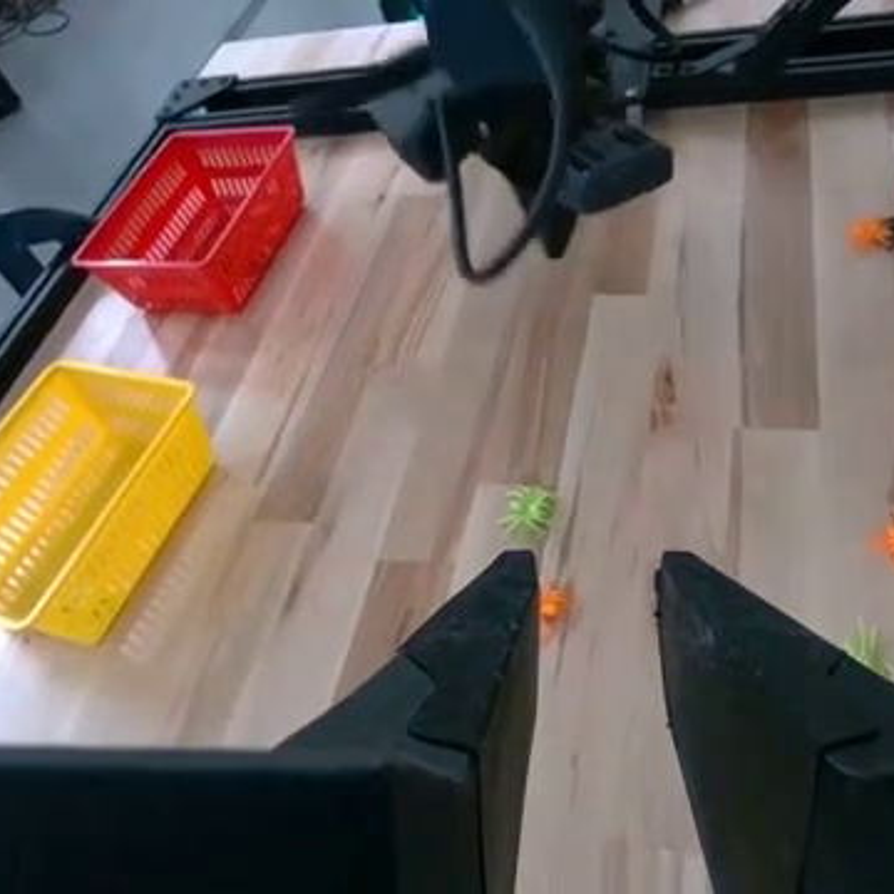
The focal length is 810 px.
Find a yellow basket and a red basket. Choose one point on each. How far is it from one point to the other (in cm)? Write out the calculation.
Yellow basket: at (33, 545), depth ≈ 46.8 cm
Red basket: at (187, 237), depth ≈ 63.1 cm
Difference in the image plane ≈ 22.5 cm
Depth difference = 63.1 - 46.8 = 16.3 cm
Total distance = sqrt(difference in the image plane^2 + depth difference^2) = sqrt(22.5^2 + 16.3^2) = 27.8 cm
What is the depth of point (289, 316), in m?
0.555
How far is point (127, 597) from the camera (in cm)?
43.6
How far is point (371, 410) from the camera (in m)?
0.486
